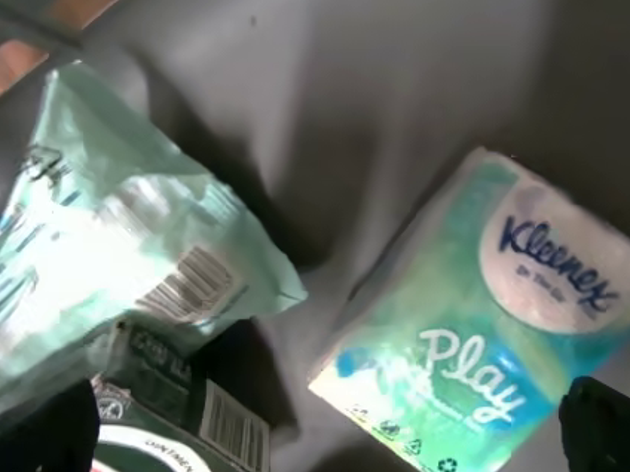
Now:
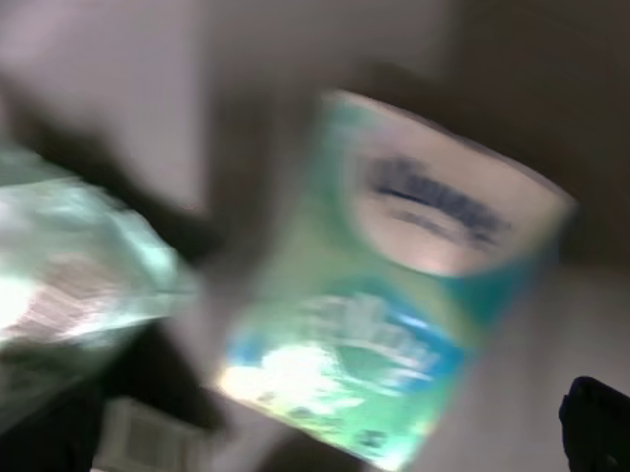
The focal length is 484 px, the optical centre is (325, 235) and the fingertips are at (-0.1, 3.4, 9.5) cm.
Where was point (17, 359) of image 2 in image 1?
[132, 329]
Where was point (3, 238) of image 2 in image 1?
[150, 220]
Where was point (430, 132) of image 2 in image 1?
[560, 200]
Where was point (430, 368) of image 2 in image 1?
[514, 410]
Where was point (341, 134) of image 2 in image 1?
[485, 189]
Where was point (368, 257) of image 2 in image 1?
[483, 302]
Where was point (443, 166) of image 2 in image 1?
[568, 233]
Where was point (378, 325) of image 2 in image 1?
[477, 363]
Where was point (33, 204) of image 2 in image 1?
[178, 193]
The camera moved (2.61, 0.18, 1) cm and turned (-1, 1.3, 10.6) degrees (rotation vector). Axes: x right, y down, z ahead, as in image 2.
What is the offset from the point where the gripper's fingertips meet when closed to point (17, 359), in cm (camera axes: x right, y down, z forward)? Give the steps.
Match in image 1: (132, 329)
Lens distortion: small
Corrected for the turn = (132, 329) rotated by (1, -1.3, -10.6) degrees = (140, 356)
Parallax in x = 140 − 17 = 123 px
Pixels from centre = 140 − 325 = -185 px
Depth = (focal length × move right − pixels from centre × move ahead) / parallax = (484 × 2.61 − (-185) × 1) / 123 = (1263.24 − (-185)) / 123 = 1448.24 / 123 = 11.8 cm
Right of the camera = (x − centre x) × depth / focal length = (17 − 325) × 11.8 / 484 = -7.5 cm
Down from the camera = (y − centre y) × depth / focal length = (359 − 235) × 11.8 / 484 = 3.0 cm
Offset = (right, down, depth) − fingertips = (-7.5, 3.0, 11.8) − (-0.1, 3.4, 9.5) = (-7.4, -0.4, 2.3) cm
If I closed now, would that point be between the fingertips? no
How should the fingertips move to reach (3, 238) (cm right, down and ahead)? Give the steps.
Match in image 1: (150, 220)
Lens distortion: small
Corrected for the turn = (150, 220) rotated by (1, -1.3, -10.6) degrees = (137, 245)
Parallax in x = 137 − 3 = 134 px
Pixels from centre = 137 − 325 = -188 px
Depth = (focal length × move right − pixels from centre × move ahead) / parallax = (484 × 2.61 − (-188) × 1) / 134 = (1263.24 − (-188)) / 134 = 1451.24 / 134 = 10.8 cm
Right of the camera = (x − centre x) × depth / focal length = (3 − 325) × 10.8 / 484 = -7.2 cm
Down from the camera = (y − centre y) × depth / focal length = (238 − 235) × 10.8 / 484 = 0.1 cm
Offset = (right, down, depth) − fingertips = (-7.2, 0.1, 10.8) − (-0.1, 3.4, 9.5) = (-7.1, -3.3, 1.3) cm
If I closed now, would that point be between the fingertips? no
